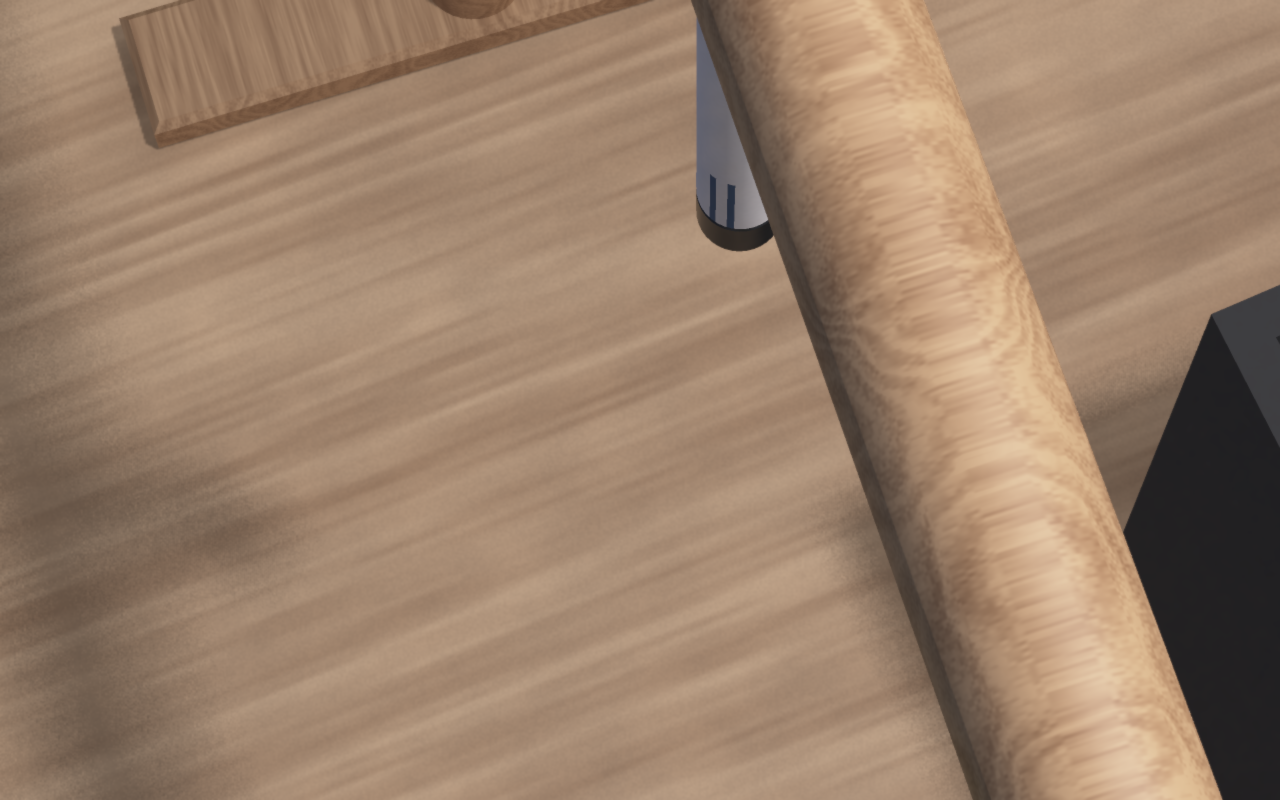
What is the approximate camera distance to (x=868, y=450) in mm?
378

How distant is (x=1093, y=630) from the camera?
0.366 m

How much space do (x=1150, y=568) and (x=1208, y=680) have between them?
2.5 centimetres

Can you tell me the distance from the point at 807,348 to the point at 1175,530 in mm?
163

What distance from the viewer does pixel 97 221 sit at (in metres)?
0.854

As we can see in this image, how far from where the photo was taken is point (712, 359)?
2.763 feet

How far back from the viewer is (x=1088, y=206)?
852 mm

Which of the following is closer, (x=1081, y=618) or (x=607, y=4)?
(x=1081, y=618)

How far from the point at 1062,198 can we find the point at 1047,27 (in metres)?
0.042

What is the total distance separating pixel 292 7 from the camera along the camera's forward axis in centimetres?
85.6

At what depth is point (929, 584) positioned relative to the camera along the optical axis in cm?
37.3

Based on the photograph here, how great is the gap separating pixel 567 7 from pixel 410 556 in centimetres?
13.1

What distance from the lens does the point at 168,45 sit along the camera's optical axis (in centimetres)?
85.4

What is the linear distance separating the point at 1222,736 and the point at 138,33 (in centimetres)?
29.9

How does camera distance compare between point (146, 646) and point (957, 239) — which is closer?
point (957, 239)

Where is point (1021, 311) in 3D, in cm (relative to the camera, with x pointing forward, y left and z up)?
(38.0, -3.8, 0.9)

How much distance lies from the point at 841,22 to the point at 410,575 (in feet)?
1.493

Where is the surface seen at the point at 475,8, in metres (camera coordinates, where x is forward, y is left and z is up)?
(0.849, 0.037, 0.088)

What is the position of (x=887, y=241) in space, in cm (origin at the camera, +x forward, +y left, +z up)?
(37.8, -2.5, 1.6)

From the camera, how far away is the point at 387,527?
83.2cm

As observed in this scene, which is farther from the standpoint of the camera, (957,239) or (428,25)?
(428,25)
